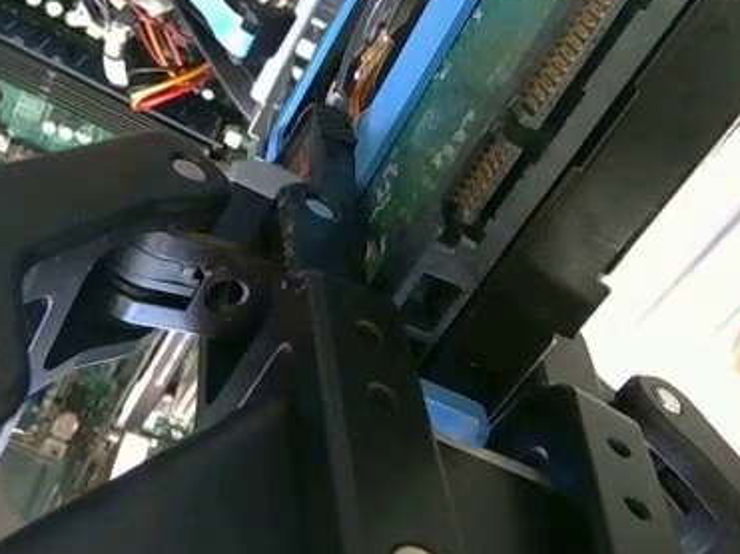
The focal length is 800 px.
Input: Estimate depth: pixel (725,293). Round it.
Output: 17 in
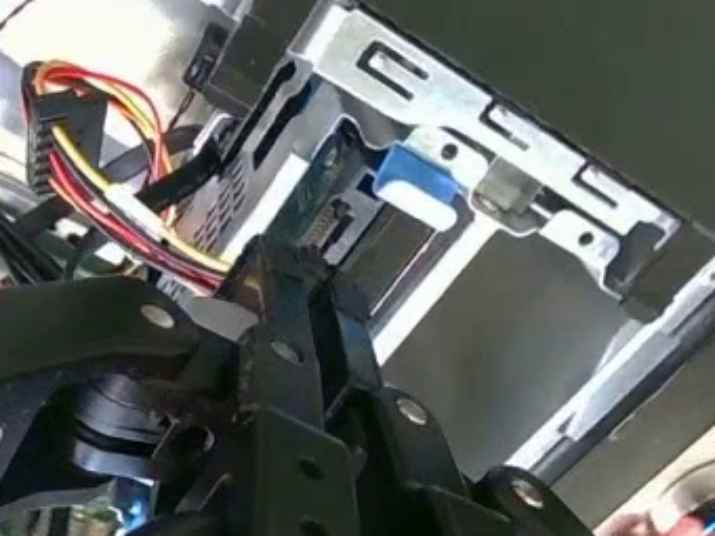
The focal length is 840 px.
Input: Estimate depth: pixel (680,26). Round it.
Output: 6 in
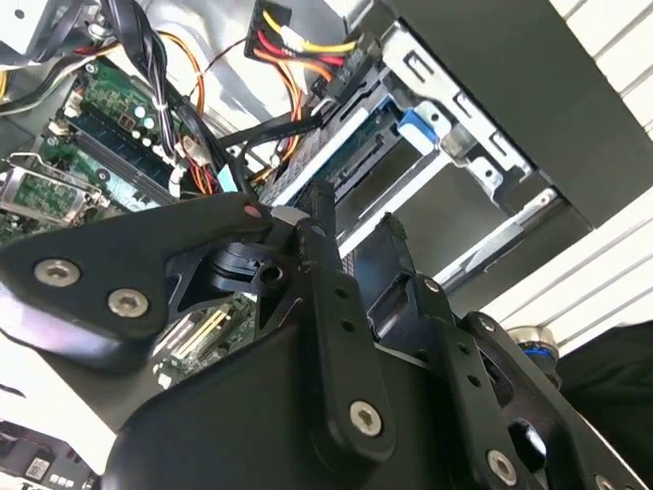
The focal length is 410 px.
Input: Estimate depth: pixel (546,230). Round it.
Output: 7 in
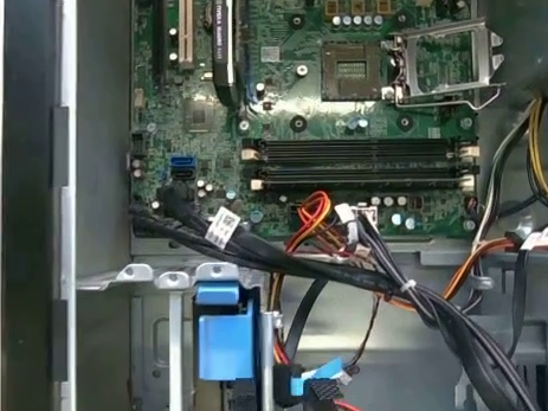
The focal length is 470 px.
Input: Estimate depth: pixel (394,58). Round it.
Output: 13 in
